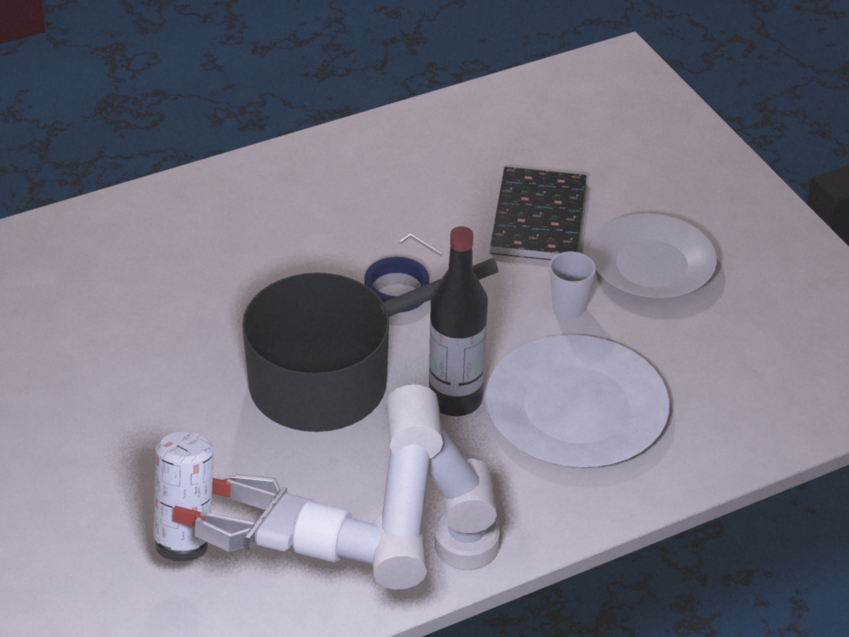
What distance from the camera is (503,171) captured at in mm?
2983

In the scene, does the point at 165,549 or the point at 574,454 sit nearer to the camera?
the point at 165,549

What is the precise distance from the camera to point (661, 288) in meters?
2.81

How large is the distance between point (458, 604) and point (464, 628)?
0.76 m

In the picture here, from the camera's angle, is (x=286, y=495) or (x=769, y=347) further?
(x=769, y=347)

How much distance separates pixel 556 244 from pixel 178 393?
619mm

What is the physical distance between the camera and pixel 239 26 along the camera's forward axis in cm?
435.2

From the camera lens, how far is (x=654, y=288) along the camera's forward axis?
110.66 inches

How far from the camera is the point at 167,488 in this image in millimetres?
2310

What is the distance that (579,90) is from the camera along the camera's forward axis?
3.17 m

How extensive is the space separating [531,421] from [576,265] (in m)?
0.27

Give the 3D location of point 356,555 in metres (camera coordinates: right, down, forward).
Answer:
(-0.082, 0.284, 2.280)

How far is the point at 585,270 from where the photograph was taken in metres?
2.76

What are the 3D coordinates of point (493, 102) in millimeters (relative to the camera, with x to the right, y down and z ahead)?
(114, -356, 3139)

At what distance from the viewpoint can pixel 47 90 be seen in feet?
13.67

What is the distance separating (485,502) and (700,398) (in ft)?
1.48

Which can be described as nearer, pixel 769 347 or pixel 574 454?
pixel 574 454
